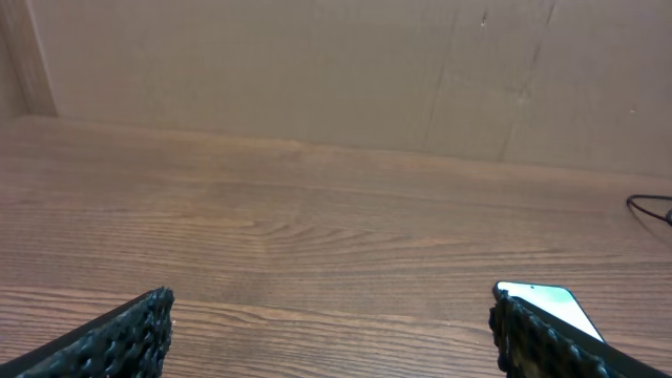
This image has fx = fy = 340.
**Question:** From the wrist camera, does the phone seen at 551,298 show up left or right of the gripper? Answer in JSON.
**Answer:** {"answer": "right"}

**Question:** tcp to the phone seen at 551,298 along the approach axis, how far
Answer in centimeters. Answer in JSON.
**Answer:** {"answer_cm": 17.2}

